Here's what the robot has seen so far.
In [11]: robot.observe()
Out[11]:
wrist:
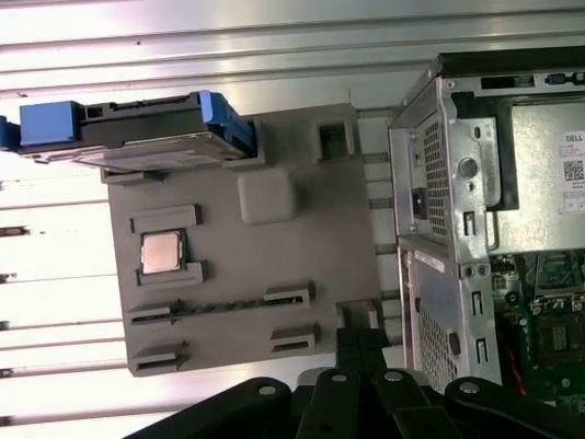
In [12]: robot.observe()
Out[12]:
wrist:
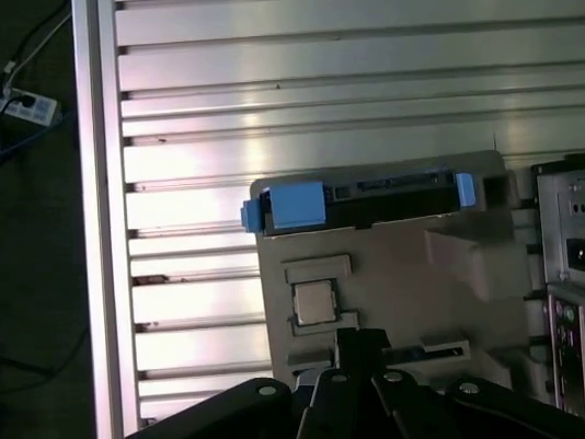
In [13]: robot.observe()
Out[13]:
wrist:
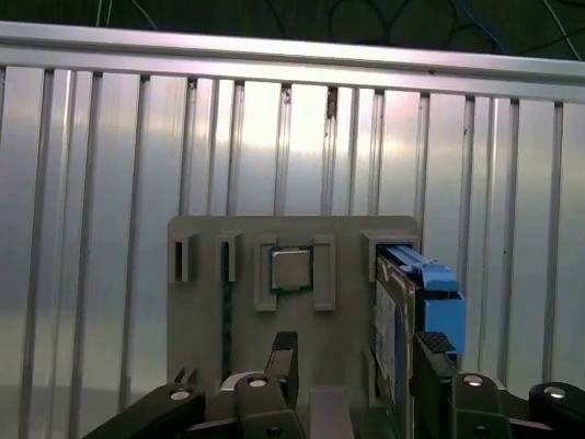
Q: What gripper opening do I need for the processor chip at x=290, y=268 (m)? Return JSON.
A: {"estimate_m": 0.032}
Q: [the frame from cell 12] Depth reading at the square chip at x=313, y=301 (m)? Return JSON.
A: {"estimate_m": 0.354}
